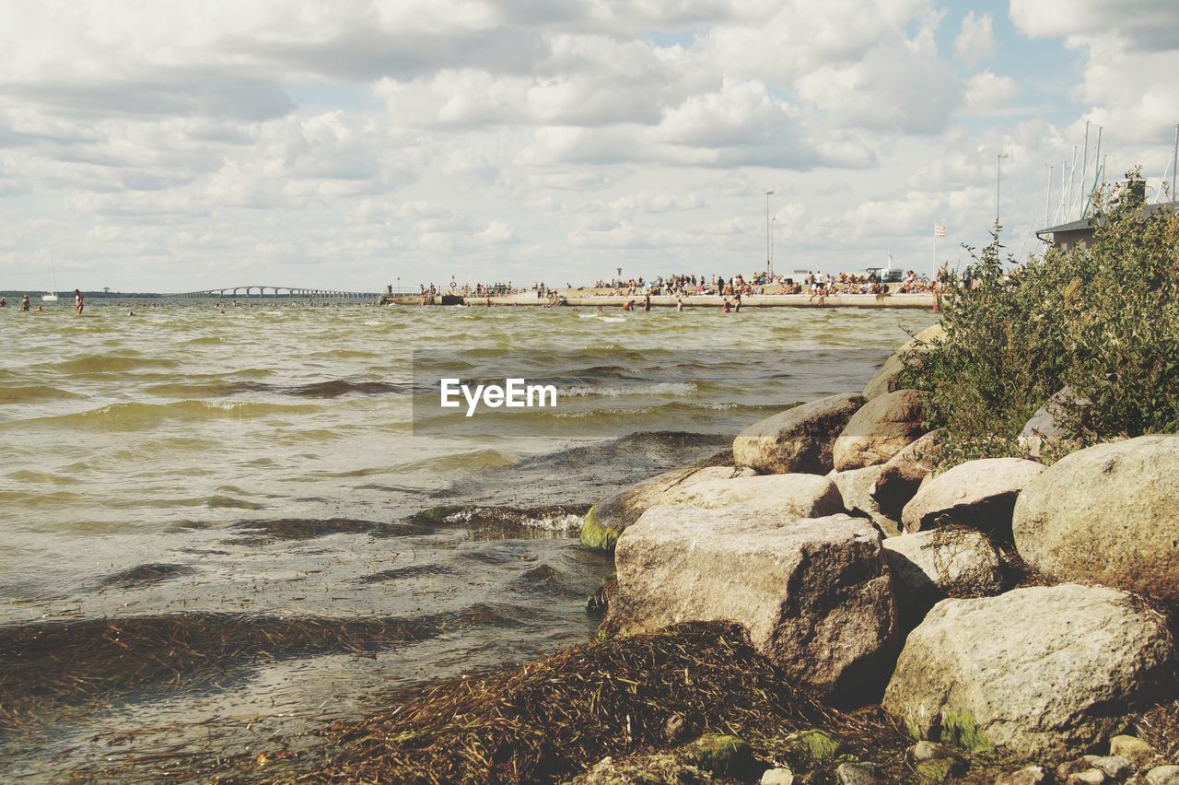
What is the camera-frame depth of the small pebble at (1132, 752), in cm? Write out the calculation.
Opposite edges: (1109, 740), (1154, 757)
Actual size parallel to the image plane ≈ 22.7 cm
Size in pixels = sqrt((1154 - 1109)^2 + (757 - 740)^2) = 48 px
Focal length ≈ 970 px
Distance = focal length * actual size / size in pixels = 970 * 22.7 / 48 = 458.7 cm
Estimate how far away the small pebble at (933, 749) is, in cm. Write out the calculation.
Opposite edges: (909, 755), (951, 749)
Actual size parallel to the image plane ≈ 20.8 cm
Size in pixels = sqrt((951 - 909)^2 + (755 - 749)^2) = 42 px
Distance = focal length * actual size / size in pixels = 970 * 20.8 / 42 = 480.4 cm
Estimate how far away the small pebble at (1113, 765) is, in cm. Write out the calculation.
Opposite edges: (1090, 766), (1133, 766)
Actual size parallel to the image plane ≈ 19.8 cm
Size in pixels = 1133 - 1090 = 43 px
Distance = focal length * actual size / size in pixels = 970 * 19.8 / 43 = 446.7 cm
